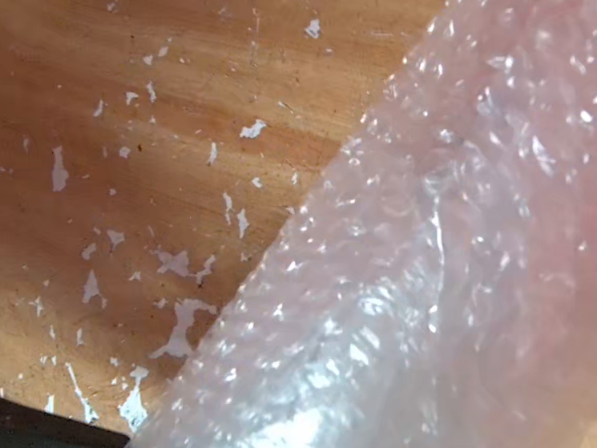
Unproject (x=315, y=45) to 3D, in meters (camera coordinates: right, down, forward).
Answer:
(0.008, -0.065, 0.212)

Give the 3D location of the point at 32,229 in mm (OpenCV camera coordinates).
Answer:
(-117, 2, 279)

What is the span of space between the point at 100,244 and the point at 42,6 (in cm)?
11.2

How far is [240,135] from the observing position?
0.23 metres

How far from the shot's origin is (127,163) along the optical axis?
0.835 ft

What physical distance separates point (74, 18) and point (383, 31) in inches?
6.04

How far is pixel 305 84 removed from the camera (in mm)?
214

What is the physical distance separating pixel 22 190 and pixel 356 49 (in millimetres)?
174

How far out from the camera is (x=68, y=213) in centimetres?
26.9

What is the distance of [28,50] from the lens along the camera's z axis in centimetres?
28.7

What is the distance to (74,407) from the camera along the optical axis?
0.26 m

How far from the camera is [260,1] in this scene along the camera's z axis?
0.23m

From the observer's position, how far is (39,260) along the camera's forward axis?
0.28 m

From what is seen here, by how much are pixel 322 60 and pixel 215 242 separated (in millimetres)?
81

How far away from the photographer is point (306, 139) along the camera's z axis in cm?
21.2

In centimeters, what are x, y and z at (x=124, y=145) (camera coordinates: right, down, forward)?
(-7.2, -3.2, 25.6)
